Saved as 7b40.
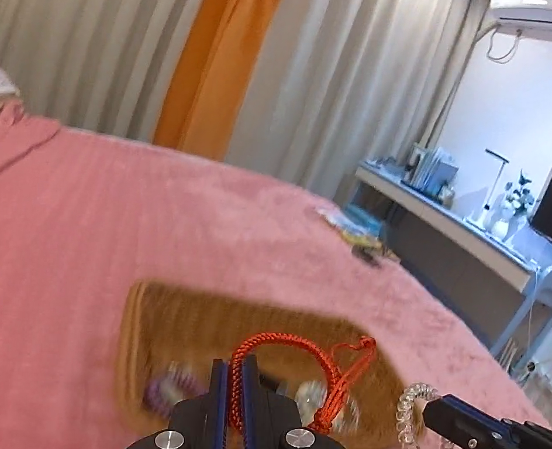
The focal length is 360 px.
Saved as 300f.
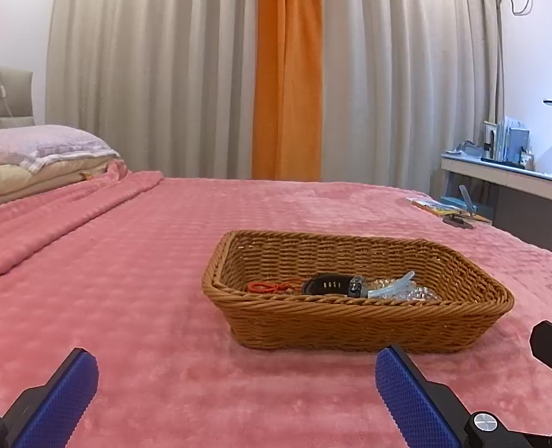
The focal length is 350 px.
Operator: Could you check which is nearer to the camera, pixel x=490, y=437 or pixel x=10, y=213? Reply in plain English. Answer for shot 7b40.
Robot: Comparing how far pixel x=490, y=437 and pixel x=10, y=213 are from the camera, the nearer is pixel x=490, y=437.
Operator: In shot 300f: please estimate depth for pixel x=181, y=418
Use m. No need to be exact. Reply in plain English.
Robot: Pixel x=181, y=418 lies at roughly 0.2 metres from the camera.
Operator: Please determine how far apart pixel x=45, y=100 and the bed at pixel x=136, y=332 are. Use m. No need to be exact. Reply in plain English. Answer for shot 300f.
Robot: As the crow flies, pixel x=45, y=100 to the bed at pixel x=136, y=332 is 2.3 metres.
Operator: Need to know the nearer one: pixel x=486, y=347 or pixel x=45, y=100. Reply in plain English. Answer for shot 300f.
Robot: Between pixel x=45, y=100 and pixel x=486, y=347, the nearer to the camera turns out to be pixel x=486, y=347.
